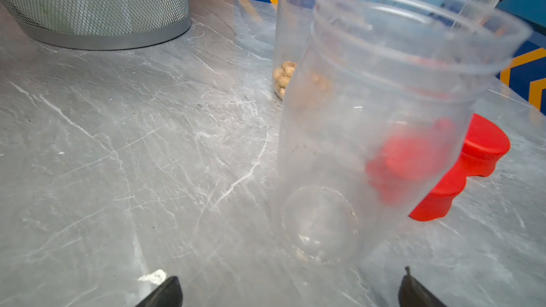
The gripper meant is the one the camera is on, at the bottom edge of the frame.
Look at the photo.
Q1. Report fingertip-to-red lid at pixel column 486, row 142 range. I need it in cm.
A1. 22.3

